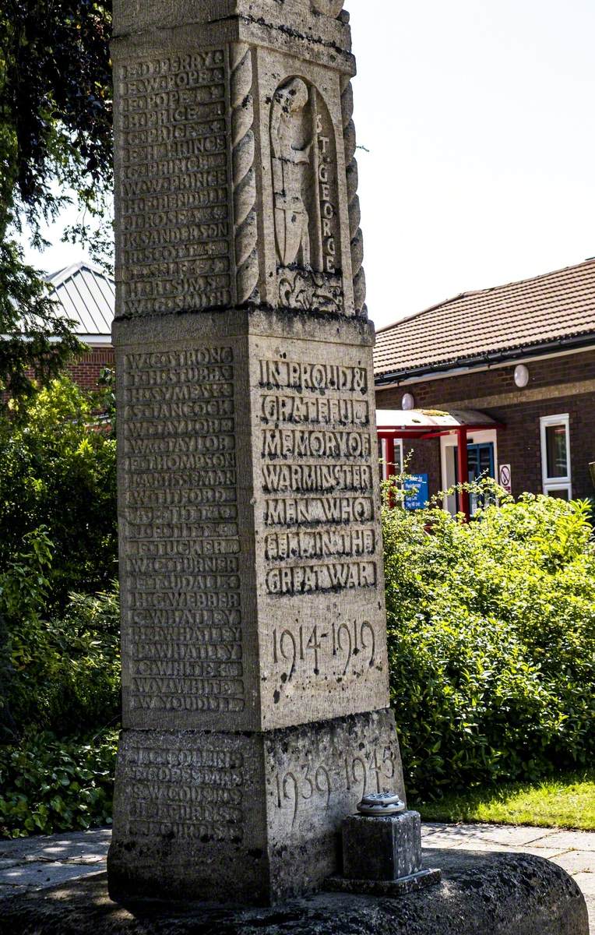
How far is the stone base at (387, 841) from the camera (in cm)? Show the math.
Edge pixels: (342, 846), (421, 846)
Real span: about 28.1 cm
Span in pixels = 421 - 342 = 79 px
Focal length: about 1310 px
Depth = focal length * real span / span in pixels = 1310 * 28.1 / 79 = 466.0 cm
